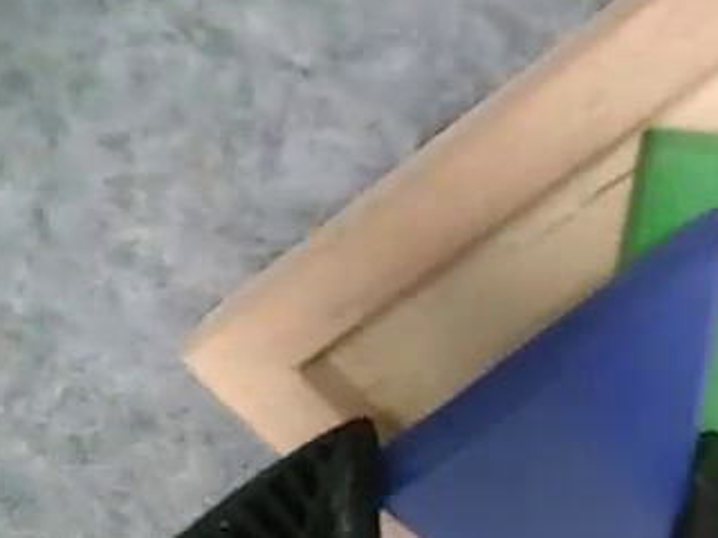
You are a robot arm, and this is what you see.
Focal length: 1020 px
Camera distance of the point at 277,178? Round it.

Approximately 0.13 m.

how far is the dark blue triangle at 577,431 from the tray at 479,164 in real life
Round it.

Around 0.03 m.

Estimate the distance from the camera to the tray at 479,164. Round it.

0.12 m.

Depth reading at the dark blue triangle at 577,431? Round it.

About 0.11 m from the camera.

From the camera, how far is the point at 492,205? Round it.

It's roughly 0.12 m from the lens.

